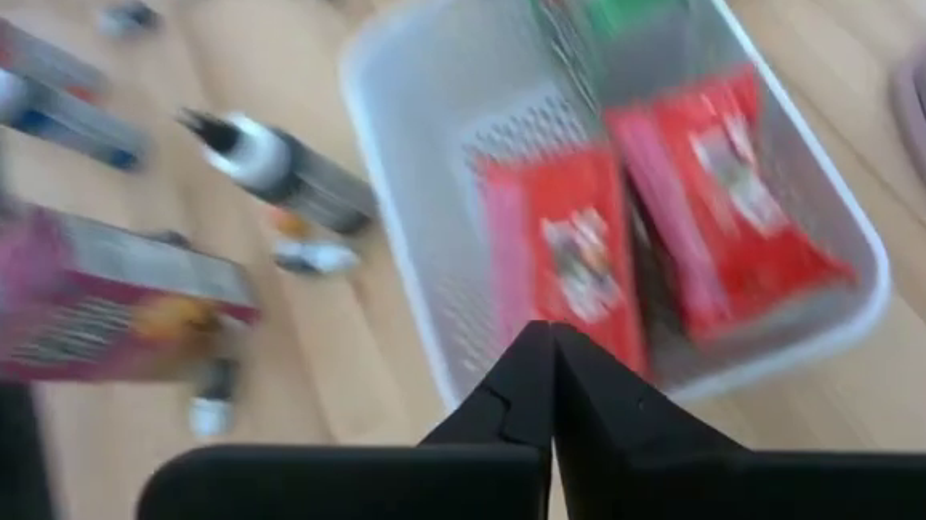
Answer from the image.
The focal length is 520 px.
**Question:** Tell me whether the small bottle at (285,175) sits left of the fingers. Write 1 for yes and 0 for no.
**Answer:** 1

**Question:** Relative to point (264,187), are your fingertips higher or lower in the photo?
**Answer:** Lower

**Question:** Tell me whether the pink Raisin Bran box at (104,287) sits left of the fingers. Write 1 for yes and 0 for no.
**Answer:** 1

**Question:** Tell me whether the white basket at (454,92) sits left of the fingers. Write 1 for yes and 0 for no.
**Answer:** 1

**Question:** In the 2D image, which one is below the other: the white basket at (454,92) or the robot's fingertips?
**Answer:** The robot's fingertips

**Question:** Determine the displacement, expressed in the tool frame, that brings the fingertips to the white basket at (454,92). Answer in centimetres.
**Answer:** Left 4.0 centimetres / up 3.9 centimetres / forward 19.1 centimetres

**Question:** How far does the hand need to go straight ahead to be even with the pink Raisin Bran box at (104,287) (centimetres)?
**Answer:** Approximately 11.8 centimetres

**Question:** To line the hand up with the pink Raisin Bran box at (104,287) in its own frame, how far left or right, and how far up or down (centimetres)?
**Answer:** Left 19.5 centimetres / down 4.2 centimetres

